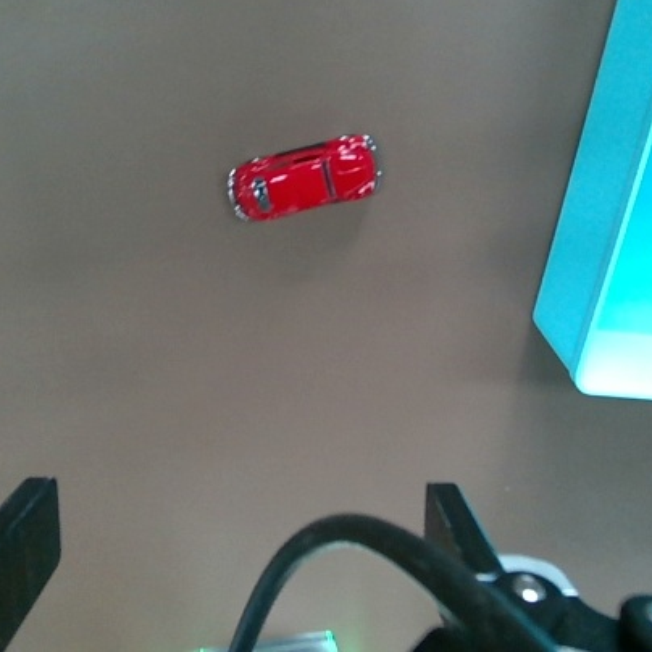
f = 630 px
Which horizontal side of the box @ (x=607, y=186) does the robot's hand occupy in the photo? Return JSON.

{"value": "left"}

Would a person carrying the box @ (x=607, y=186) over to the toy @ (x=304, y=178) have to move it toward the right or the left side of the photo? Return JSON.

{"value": "left"}

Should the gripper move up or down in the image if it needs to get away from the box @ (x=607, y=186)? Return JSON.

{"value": "down"}

